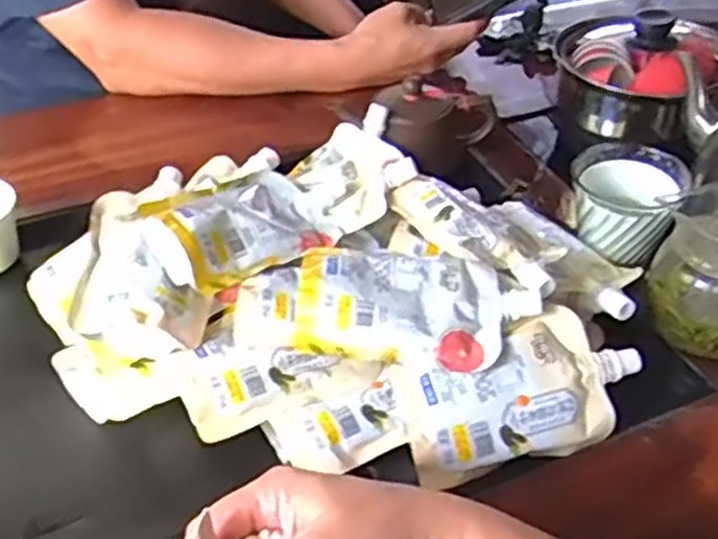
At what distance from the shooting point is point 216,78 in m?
0.813

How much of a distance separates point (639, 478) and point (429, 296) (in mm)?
164

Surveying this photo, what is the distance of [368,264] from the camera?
0.506m

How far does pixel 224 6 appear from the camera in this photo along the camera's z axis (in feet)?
3.979

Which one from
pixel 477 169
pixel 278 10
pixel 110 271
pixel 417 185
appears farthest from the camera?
pixel 278 10

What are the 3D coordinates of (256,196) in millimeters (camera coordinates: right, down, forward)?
(-76, -53, 581)

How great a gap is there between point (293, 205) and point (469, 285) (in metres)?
0.158

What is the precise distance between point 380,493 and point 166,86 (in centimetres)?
57.8

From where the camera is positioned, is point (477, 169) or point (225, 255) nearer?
point (225, 255)

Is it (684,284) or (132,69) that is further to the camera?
(132,69)

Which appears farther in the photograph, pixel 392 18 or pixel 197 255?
pixel 392 18

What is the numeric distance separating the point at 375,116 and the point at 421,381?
0.289m

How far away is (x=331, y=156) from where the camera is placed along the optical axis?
2.317ft

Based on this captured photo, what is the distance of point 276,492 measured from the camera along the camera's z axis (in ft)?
1.222

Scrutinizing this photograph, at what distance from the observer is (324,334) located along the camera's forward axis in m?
0.477

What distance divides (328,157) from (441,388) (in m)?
0.300

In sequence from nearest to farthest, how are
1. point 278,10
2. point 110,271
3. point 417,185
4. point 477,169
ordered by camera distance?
point 110,271, point 417,185, point 477,169, point 278,10

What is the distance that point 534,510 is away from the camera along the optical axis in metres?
0.431

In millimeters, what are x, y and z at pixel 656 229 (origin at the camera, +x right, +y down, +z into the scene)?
(213, -29, 559)

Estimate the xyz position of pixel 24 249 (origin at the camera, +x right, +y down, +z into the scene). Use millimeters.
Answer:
(-273, -16, 648)

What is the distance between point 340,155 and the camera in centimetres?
70.4

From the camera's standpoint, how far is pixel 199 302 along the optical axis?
52.5cm

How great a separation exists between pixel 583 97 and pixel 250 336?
15.27 inches
